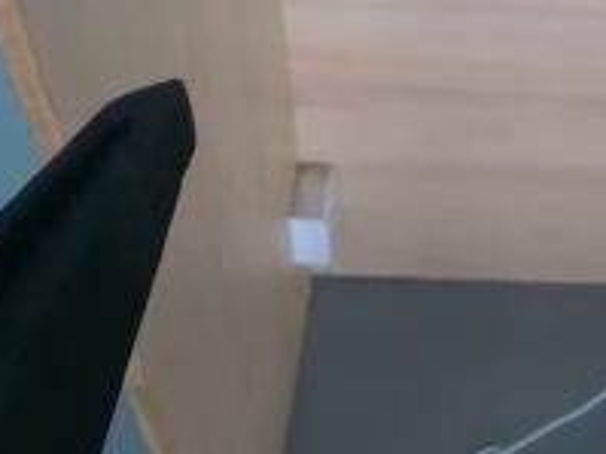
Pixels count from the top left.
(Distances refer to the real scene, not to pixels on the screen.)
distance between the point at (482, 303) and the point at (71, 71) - 0.92 m
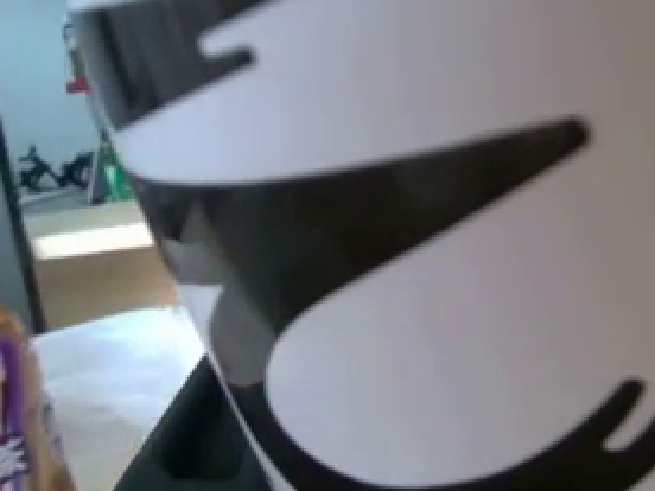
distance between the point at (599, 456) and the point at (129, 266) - 0.70 m
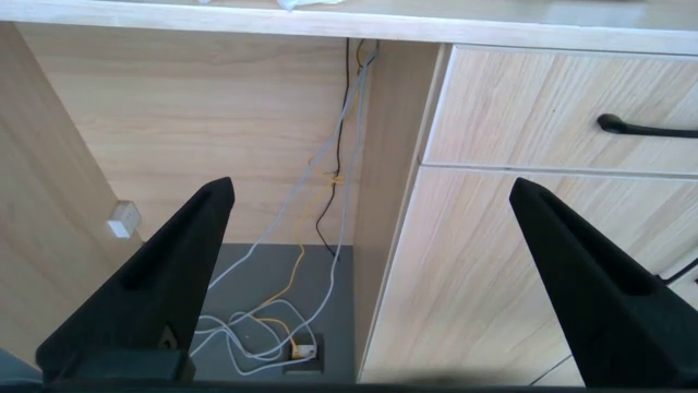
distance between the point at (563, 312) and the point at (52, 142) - 1.13 m
